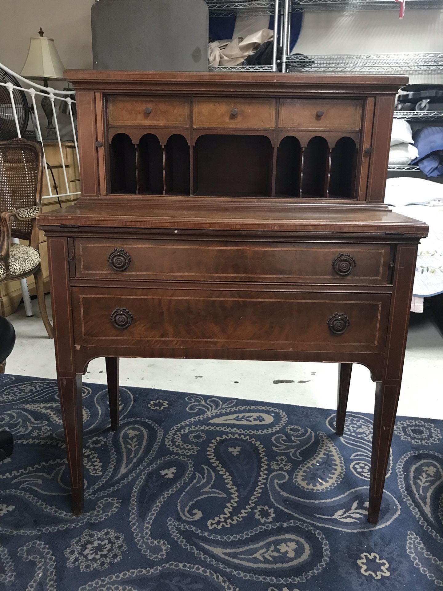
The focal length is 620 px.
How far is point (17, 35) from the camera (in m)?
3.54
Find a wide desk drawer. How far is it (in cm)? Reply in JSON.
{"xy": [233, 262], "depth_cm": 132.7}
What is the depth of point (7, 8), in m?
3.50
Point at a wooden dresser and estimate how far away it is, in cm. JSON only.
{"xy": [234, 233], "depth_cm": 130.4}
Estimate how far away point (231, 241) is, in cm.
131.5
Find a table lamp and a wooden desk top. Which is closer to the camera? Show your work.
Table lamp: pixel (44, 71), depth ≈ 310.7 cm
Wooden desk top: pixel (233, 217), depth ≈ 132.9 cm
Comparison: 132.9 < 310.7
Closer to the camera: wooden desk top
